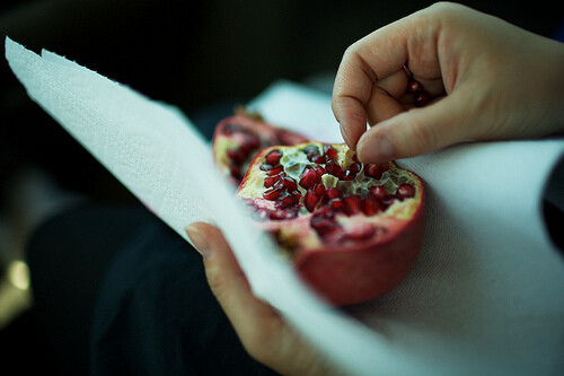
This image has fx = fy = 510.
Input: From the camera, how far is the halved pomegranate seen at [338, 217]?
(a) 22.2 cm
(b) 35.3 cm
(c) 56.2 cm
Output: a
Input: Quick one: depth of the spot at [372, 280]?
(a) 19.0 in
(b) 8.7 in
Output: b
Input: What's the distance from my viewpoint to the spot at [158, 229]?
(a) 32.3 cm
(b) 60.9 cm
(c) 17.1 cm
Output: a
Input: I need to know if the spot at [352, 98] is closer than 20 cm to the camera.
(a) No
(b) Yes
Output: a
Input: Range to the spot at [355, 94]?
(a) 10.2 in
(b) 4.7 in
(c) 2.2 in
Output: a
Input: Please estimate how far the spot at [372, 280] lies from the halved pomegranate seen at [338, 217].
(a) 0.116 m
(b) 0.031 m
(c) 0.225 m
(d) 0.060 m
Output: b
